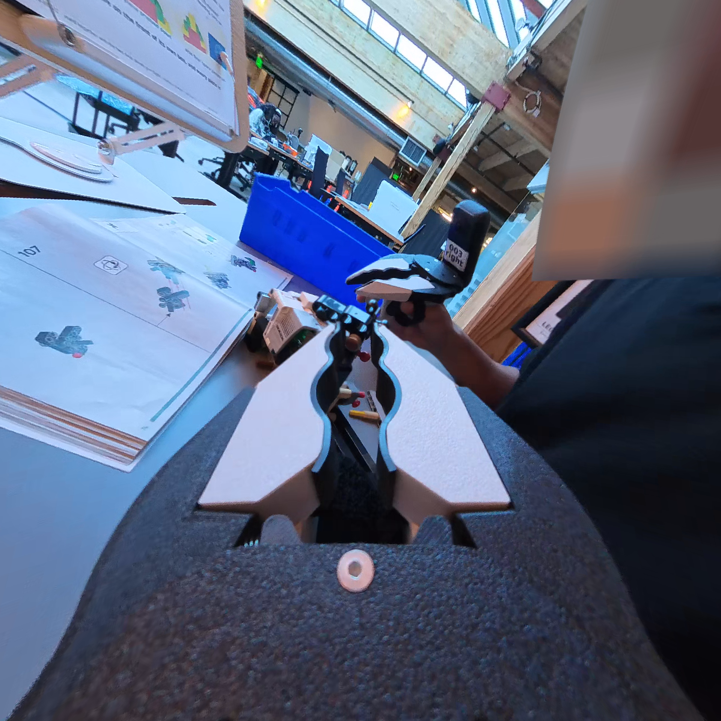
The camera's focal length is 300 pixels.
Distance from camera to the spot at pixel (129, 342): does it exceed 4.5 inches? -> Yes
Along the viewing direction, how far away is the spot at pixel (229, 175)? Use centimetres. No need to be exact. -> Approximately 359 centimetres
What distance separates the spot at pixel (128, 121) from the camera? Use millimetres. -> Approximately 2254 millimetres
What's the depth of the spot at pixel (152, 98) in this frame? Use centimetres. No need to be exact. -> Approximately 30 centimetres
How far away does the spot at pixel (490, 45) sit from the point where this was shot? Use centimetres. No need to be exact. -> Approximately 410 centimetres
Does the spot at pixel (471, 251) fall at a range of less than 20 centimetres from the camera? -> No
